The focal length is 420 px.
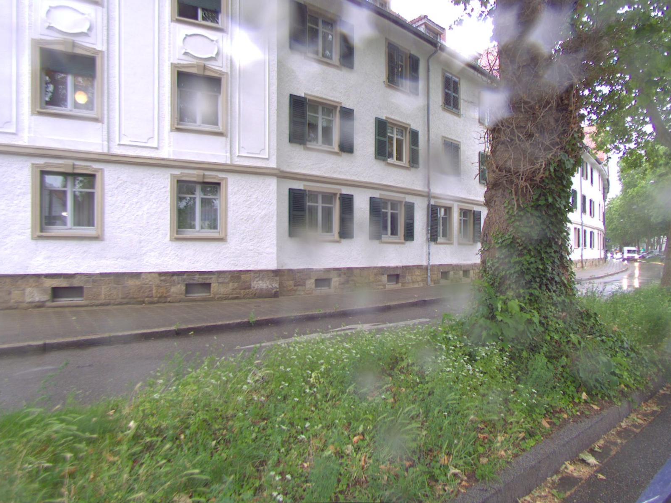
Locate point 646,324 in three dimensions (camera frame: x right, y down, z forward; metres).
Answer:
(4.47, 1.01, 5.79)

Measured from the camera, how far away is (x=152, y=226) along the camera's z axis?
1167 cm

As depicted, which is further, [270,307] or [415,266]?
[415,266]

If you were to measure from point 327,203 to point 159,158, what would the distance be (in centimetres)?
542

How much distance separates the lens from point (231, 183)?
1243cm

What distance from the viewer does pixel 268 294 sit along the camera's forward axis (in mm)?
12726

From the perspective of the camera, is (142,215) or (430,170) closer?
(142,215)

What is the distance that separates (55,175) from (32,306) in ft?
10.9

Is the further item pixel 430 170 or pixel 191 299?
pixel 430 170

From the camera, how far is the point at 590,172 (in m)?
37.2

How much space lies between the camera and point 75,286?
1109cm

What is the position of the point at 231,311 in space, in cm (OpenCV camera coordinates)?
(-251, 140, 1022)

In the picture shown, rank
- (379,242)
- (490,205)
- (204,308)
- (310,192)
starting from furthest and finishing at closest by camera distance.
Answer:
(379,242) > (310,192) > (204,308) > (490,205)

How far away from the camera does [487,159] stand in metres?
5.09

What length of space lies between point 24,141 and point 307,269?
8.09 metres

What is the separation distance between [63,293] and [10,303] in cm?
107

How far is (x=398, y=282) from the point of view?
16460 millimetres

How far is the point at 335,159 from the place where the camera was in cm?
1442

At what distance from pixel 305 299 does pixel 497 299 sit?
8.34 m

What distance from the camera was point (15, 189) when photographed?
1054cm

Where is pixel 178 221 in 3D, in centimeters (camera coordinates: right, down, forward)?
(-453, -84, 1228)

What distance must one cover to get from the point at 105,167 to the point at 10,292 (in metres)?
3.66

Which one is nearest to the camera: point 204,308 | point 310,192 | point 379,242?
point 204,308
